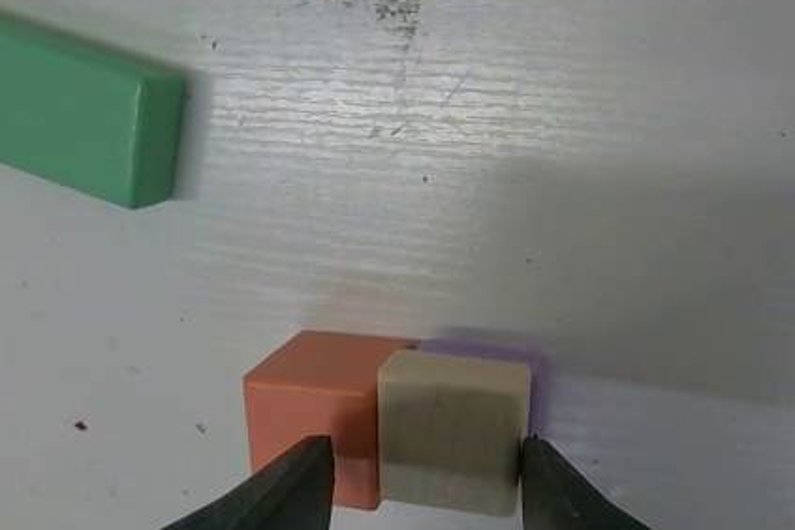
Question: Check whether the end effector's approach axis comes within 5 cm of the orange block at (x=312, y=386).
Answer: Yep.

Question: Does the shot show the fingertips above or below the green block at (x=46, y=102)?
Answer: The fingertips appear below the green block at (x=46, y=102) in the shot.

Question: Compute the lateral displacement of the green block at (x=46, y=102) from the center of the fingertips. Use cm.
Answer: 8.3 cm left.

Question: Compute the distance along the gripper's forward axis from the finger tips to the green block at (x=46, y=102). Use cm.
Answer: Something like 6.3 cm.

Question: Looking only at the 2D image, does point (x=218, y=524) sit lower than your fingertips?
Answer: Yep.

